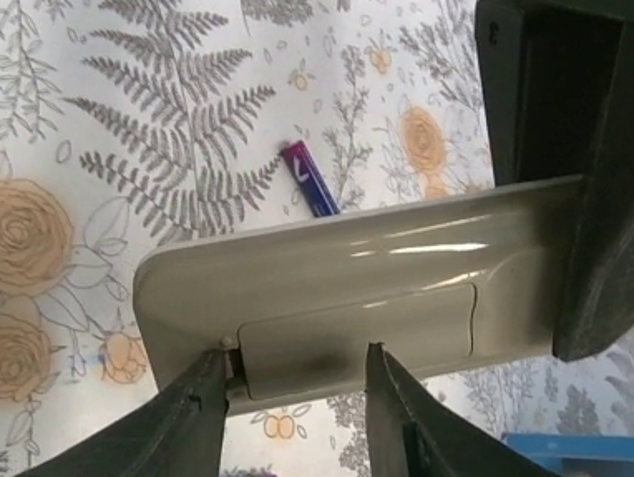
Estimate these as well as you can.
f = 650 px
How far is the surface at (151, 280) away from the surface at (546, 59) (meters)? Answer: The distance from the surface at (151, 280) to the surface at (546, 59) is 0.102 m.
In the actual world, the surface at (390, 273) is how far from the surface at (254, 368) (meters)? Answer: The direct distance between the surface at (390, 273) and the surface at (254, 368) works out to 0.038 m.
Quick one: the surface at (87, 231) or the surface at (151, 280), which is farther out from the camera? Answer: In this photo, of the surface at (151, 280) and the surface at (87, 231), the more distant one is the surface at (87, 231).
Give the depth of the surface at (360, 82) relative to the camera. (Unit: meters) Answer: The camera's distance to the surface at (360, 82) comes out to 0.353 m.
Checking: how far is the surface at (546, 59) from my camera right now (meters)? Answer: From the viewpoint of this photo, the surface at (546, 59) is 0.152 m away.
How long would a straight line from the surface at (351, 316) to the surface at (360, 82) be (meters)? Answer: A string stretched from the surface at (351, 316) to the surface at (360, 82) would measure 0.229 m.
